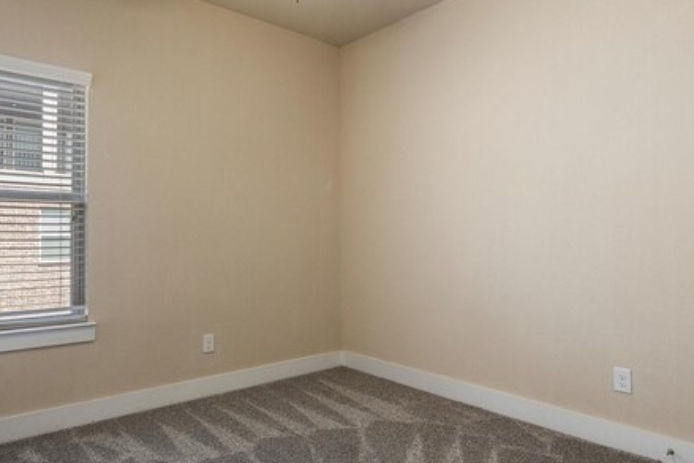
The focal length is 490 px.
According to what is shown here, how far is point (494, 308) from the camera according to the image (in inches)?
121

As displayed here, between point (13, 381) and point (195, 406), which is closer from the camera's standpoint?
point (13, 381)

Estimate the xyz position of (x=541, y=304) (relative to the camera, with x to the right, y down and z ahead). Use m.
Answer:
(1.10, 0.42, 2.85)

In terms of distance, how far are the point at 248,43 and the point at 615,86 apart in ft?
7.61

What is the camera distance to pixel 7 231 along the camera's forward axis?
245 centimetres

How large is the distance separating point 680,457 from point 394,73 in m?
2.86

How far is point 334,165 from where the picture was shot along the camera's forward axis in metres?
4.07

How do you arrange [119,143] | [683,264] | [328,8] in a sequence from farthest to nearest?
[328,8] > [119,143] > [683,264]

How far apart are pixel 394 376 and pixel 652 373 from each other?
65.5 inches

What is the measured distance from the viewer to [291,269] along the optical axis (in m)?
3.72

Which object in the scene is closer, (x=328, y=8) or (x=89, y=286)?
(x=89, y=286)

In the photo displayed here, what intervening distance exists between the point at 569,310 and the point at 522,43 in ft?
5.10

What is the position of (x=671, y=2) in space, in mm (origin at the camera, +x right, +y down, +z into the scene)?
(1494, -1059, 2449)

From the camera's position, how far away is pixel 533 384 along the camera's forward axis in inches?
113

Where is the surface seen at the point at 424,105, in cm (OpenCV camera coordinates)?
(53, -87, 350)

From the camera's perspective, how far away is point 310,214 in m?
3.87

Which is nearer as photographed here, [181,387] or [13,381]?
[13,381]

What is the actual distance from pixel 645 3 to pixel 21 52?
3.14 meters

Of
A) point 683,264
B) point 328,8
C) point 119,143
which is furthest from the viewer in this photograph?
point 328,8

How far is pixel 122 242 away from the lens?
9.27 feet

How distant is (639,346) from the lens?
249cm

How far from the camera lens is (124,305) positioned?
2827 millimetres

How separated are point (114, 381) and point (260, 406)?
2.91 feet
